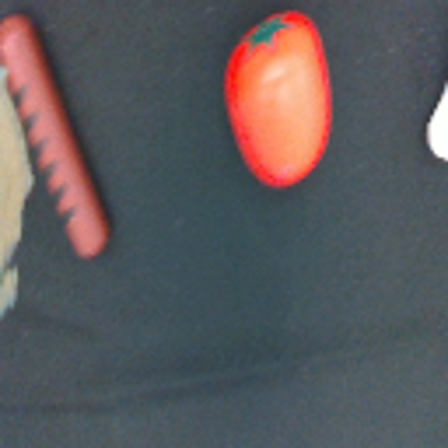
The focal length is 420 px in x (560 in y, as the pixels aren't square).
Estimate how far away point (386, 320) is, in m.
0.303
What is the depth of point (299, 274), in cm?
29.0
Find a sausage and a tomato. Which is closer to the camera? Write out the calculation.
Sausage: at (54, 138), depth ≈ 23.9 cm
Tomato: at (278, 99), depth ≈ 20.2 cm
Depths: 20.2 < 23.9
Closer to the camera: tomato
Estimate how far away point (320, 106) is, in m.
0.209
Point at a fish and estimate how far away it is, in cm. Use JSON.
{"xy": [439, 127], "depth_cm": 25.3}
